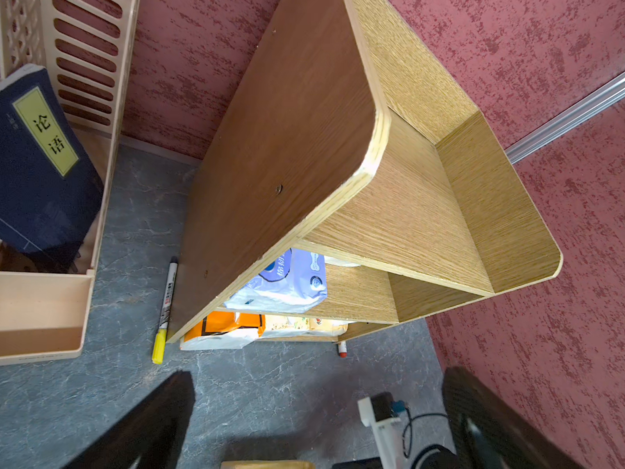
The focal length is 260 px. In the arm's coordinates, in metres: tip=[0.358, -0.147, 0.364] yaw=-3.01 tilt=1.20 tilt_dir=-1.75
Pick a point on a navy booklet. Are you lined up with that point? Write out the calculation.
Navy booklet: pixel (23, 179)
Going straight down, the gripper lands at: (142, 421)
Gap right in the picture ≈ -0.187 m
Gap up in the picture ≈ 0.182 m
Picture right, in the arm's axes = (cos(yaw), sin(yaw)) = (cos(-3.01), sin(-3.01)) = (-0.991, -0.131)
Picture up, in the arm's axes = (-sin(yaw), cos(yaw)) = (0.131, -0.991)
Move = gap right × picture right + gap up × picture up = -0.187 × (-0.991, -0.131) + 0.182 × (0.131, -0.991) = (0.209, -0.156) m
Target = tip + move = (0.358, -0.147) + (0.209, -0.156) = (0.567, -0.303) m
Distance to move = √(0.209² + (-0.156)²) = 0.261 m
Lined up (within 0.02 m)? 0.261 ≥ 0.02, so no
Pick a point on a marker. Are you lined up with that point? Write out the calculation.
Marker: pixel (159, 347)
Going straight down, the gripper lands at: (142, 421)
Gap right in the picture ≈ -0.008 m, ignoring height (the point only appears right of the landing spot because of the viewpoint)
Gap up in the picture ≈ 0.077 m
Picture right, in the arm's axes = (cos(yaw), sin(yaw)) = (cos(-3.01), sin(-3.01)) = (-0.991, -0.131)
Picture up, in the arm's axes = (-sin(yaw), cos(yaw)) = (0.131, -0.991)
Move = gap right × picture right + gap up × picture up = -0.008 × (-0.991, -0.131) + 0.077 × (0.131, -0.991) = (0.018, -0.075) m
Target = tip + move = (0.358, -0.147) + (0.018, -0.075) = (0.376, -0.222) m
Distance to move = √(0.018² + (-0.075)²) = 0.077 m
Lined up (within 0.02 m)? 0.077 ≥ 0.02, so no
